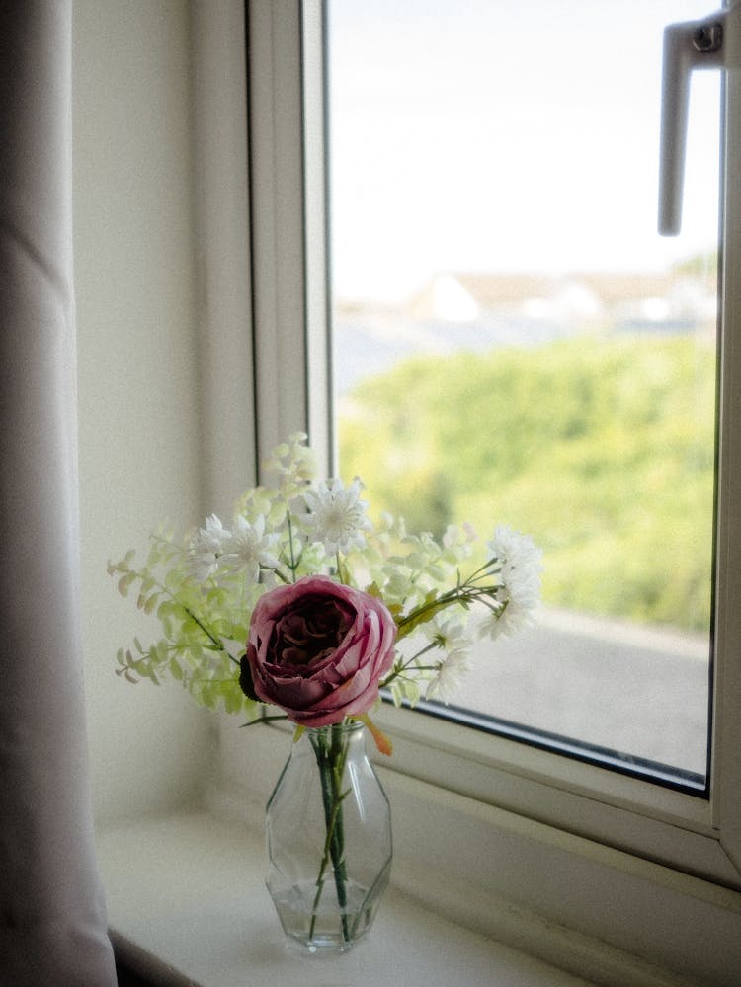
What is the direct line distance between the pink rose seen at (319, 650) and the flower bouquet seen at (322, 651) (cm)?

0.5 centimeters.

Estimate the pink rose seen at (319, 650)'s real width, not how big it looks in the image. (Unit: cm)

8.5 centimeters.

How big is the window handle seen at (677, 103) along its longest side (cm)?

11.4 centimeters.

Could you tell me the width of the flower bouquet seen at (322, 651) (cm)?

23.7 centimeters.

